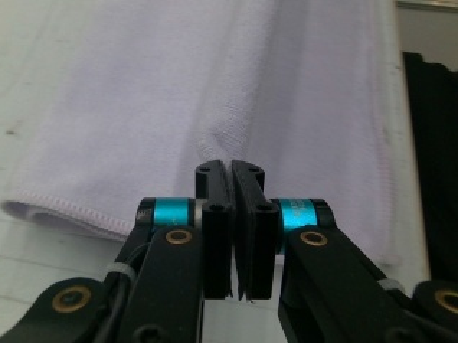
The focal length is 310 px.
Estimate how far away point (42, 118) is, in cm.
21.1
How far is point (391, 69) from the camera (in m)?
0.222
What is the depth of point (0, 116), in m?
0.215
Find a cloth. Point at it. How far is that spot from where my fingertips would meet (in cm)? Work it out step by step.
Where the fingertips would meet: pixel (222, 193), depth: about 11.4 cm
Cloth: pixel (285, 120), depth: about 20.6 cm
Forward = object depth - fingertip depth = 20.6 - 11.4 = 9.2 cm
Right of the fingertips: about 5.0 cm
Down from the fingertips: about -4.2 cm
Distance = sqrt(forward^2 + right^2 + down^2) = sqrt(9.2^2 + 5.0^2 + (-4.2)^2) = 11.3 cm
